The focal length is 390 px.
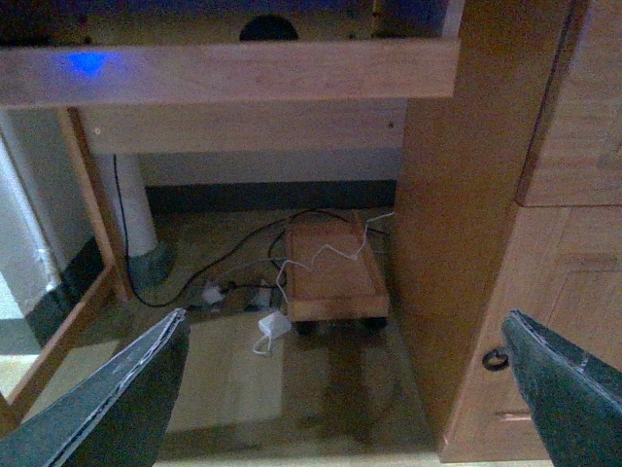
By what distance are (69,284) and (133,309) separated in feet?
0.580

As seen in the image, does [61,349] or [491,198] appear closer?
[491,198]

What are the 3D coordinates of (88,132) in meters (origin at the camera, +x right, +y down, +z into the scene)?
(-0.528, -0.250, 0.912)

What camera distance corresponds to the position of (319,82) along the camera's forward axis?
332 mm

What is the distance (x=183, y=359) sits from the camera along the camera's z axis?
0.098m

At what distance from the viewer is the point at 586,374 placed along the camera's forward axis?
0.245 feet

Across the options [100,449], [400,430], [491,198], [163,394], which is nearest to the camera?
[100,449]

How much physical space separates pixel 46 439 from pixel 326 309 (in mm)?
885

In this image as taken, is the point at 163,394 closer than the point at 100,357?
Yes

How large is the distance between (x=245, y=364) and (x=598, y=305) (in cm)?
67.0

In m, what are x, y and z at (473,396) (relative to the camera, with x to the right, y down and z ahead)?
(0.251, 0.245, 0.594)

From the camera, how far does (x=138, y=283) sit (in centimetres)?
111.0

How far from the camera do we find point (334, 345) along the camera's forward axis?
908 mm

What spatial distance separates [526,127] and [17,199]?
3.016ft

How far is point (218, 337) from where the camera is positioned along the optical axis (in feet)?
3.063

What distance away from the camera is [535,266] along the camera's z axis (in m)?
0.472

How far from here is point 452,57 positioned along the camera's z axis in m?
0.333

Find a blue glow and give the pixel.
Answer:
(88,63)
